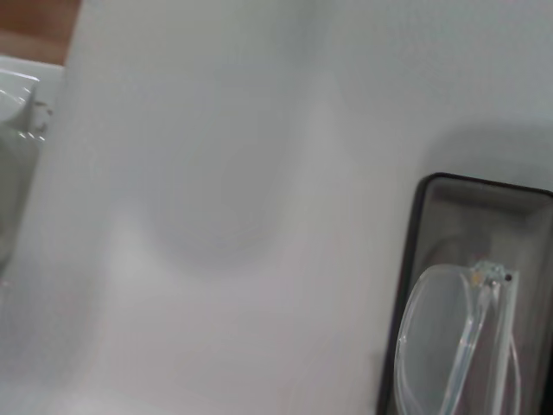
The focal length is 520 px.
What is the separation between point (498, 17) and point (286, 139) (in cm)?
13.3

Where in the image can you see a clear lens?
[436,347]

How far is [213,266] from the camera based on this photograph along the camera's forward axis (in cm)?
27.1

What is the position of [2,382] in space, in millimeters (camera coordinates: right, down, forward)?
(-139, 86, 262)

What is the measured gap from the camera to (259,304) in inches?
10.71

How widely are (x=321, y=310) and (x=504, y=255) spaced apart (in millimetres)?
98

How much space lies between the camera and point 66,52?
26.7cm

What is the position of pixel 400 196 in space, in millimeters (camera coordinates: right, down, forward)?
(63, -7, 279)

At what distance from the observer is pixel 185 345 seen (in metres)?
0.269

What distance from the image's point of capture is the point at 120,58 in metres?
0.270

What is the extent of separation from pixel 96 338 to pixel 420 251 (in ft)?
0.563

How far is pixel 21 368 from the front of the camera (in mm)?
263

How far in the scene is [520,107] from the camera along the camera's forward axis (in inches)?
11.21

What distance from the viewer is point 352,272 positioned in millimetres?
276
